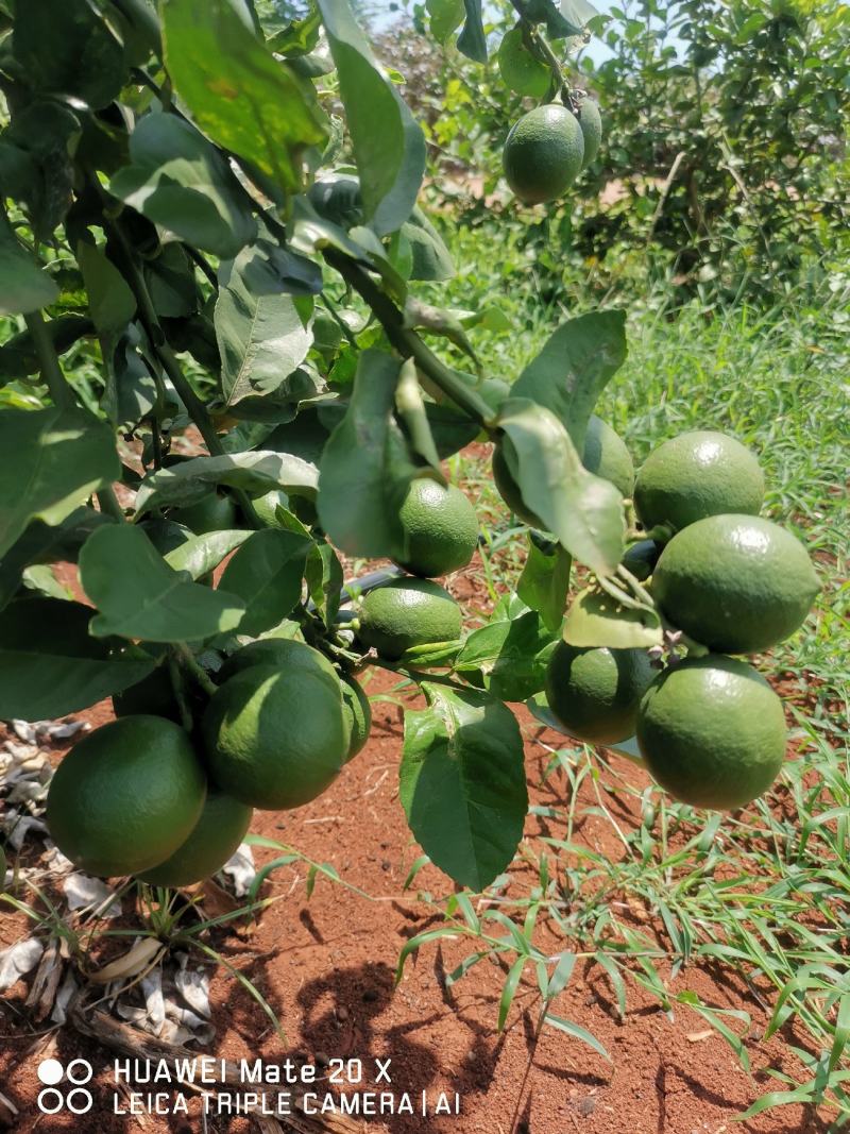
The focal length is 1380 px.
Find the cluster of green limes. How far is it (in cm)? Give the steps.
Location: (713, 611)
Endpoints: (679, 798), (724, 435)
Size in pixels = √((724 - 679)² + (798 - 435)²) = 366 px
Actual size ≈ 13.5 cm
Distance from the camera = focal length · actual size / size in pixels = 1380 · 13.5 / 366 = 50.9 cm
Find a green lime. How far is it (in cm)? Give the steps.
Location: (734, 582)
Endpoints: (652, 576), (817, 590)
Size in pixels = √((817 - 652)² + (590 - 576)²) = 166 px
Actual size ≈ 6.1 cm
Distance from the camera = focal length · actual size / size in pixels = 1380 · 6.1 / 166 = 50.7 cm
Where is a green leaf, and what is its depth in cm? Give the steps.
Location: (463, 783)
Endpoints: (453, 691), (477, 891)
Size in pixels = √((477 - 453)² + (891 - 691)²) = 201 px
Actual size ≈ 9.3 cm
Distance from the camera = focal length · actual size / size in pixels = 1380 · 9.3 / 201 = 63.9 cm
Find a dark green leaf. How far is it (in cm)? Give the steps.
Location: (367, 467)
Endpoints: (359, 555), (375, 351)
Size in pixels = √((375 - 359)² + (555 - 351)²) = 205 px
Actual size ≈ 7.0 cm
Distance from the camera = focal length · actual size / size in pixels = 1380 · 7.0 / 205 = 47.1 cm
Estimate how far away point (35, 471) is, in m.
0.519
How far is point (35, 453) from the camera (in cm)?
52.7
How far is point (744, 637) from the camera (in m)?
0.509
